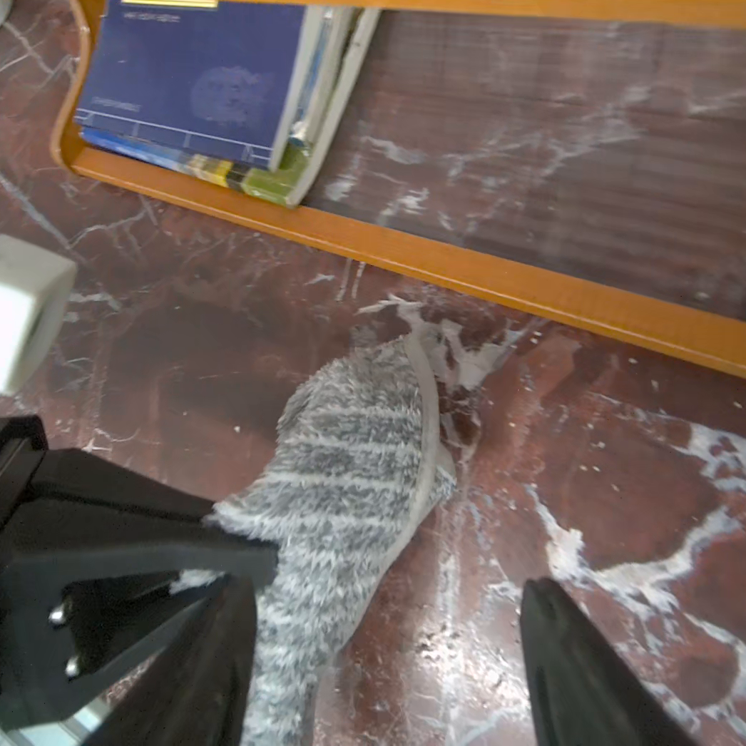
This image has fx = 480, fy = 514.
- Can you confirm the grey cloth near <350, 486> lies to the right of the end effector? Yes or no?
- no
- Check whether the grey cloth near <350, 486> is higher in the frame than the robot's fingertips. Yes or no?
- yes
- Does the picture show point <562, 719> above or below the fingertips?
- below
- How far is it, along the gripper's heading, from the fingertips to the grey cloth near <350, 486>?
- 68 millimeters
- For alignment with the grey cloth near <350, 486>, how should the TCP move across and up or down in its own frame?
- left 13 millimeters and down 39 millimeters
